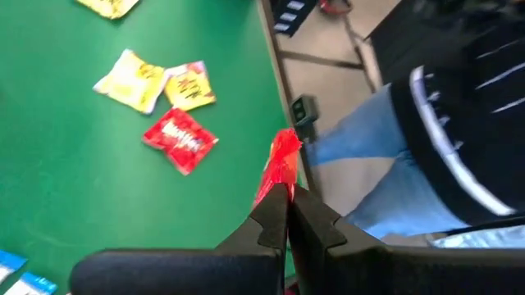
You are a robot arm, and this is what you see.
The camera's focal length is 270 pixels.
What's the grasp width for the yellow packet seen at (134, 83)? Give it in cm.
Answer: About 7.3 cm, judging by the image.
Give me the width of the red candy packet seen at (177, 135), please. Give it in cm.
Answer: 8.2 cm
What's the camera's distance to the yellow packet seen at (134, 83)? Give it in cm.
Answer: Around 38.3 cm.
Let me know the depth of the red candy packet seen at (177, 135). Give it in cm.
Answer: Around 38.4 cm.
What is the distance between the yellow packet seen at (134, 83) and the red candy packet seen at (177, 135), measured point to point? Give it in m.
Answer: Roughly 0.099 m.
